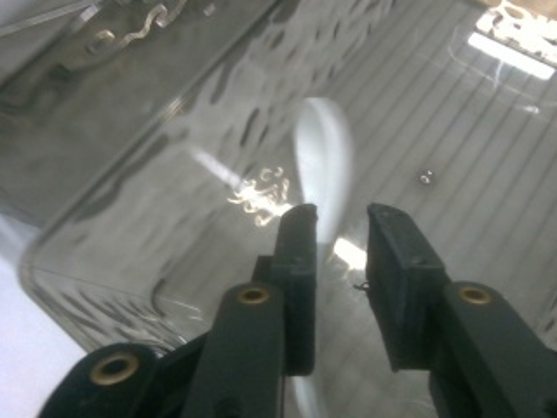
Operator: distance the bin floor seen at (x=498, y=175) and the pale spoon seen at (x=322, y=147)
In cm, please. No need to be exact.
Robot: 9
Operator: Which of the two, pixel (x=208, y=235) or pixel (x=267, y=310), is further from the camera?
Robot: pixel (x=208, y=235)
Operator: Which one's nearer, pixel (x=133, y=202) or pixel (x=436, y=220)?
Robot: pixel (x=133, y=202)
